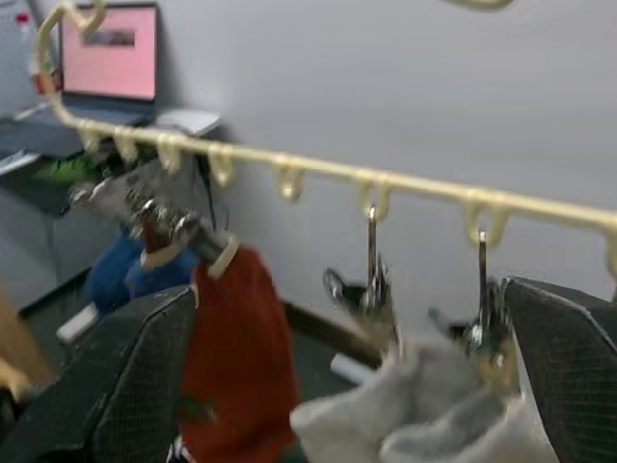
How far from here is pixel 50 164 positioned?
40.16 inches

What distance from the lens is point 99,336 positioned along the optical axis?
7.5cm

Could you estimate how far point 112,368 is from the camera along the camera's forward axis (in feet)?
0.222

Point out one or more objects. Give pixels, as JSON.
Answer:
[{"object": "lit pink-screened laptop", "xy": [109, 56]}]

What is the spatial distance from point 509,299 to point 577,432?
35mm

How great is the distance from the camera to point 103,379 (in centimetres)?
6.6

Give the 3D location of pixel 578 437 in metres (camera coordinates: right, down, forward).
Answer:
(0.044, 0.034, 0.076)

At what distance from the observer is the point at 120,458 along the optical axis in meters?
0.065

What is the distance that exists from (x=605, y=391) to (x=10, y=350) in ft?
2.069

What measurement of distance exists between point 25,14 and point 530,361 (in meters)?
1.675

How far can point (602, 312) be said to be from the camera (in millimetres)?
76

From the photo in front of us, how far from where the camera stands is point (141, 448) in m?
0.073

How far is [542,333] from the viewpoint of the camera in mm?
90

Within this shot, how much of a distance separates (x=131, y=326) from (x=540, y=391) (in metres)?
0.076

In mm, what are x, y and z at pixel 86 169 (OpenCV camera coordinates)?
(-450, -126, 975)
